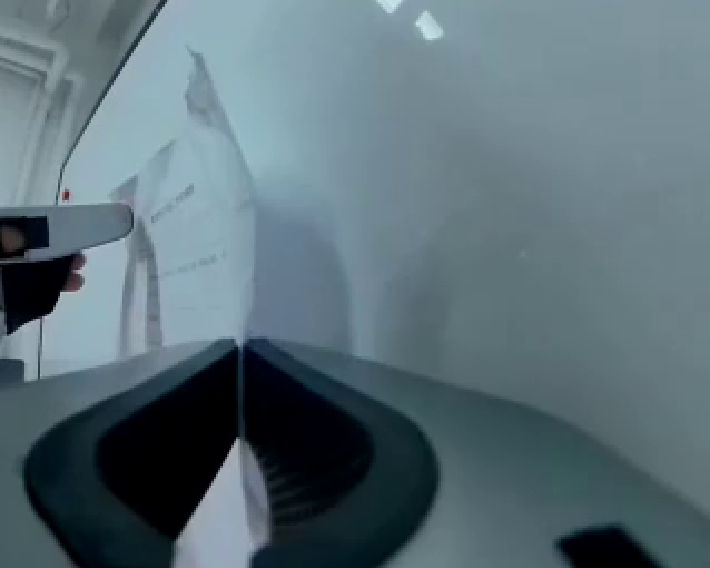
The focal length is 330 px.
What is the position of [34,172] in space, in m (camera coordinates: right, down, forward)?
(-1.825, -0.544, 1.285)

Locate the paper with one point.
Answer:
(221, 555)

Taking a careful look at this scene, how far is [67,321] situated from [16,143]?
6.298 feet

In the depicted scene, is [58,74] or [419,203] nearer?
[419,203]

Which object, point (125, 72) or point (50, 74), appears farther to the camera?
point (50, 74)

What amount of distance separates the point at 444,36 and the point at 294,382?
10.3cm

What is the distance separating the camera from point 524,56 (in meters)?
0.072

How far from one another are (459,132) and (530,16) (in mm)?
36

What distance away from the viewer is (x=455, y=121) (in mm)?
84

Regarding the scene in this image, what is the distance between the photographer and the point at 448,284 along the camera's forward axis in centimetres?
8.8

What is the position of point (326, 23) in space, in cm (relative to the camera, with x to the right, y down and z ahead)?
(-0.5, -9.9, 10.6)

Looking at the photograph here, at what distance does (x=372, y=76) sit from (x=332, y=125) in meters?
0.021

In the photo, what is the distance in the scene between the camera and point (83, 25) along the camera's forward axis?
1.350 m

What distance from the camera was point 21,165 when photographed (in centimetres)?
121.8

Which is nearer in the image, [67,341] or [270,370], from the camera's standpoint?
[270,370]

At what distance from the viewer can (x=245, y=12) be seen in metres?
0.138

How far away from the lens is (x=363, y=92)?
99mm

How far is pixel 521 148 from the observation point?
7.6 centimetres
